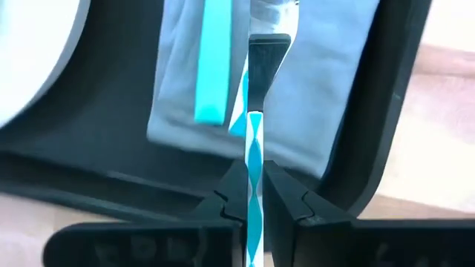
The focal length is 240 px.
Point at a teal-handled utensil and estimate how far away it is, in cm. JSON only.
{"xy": [214, 60], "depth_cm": 14.6}
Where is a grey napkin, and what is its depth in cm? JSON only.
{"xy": [312, 88], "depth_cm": 14.8}
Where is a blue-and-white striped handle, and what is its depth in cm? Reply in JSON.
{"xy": [254, 148], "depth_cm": 10.2}
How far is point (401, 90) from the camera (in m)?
0.14
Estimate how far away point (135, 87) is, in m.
0.16
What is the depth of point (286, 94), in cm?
14.9
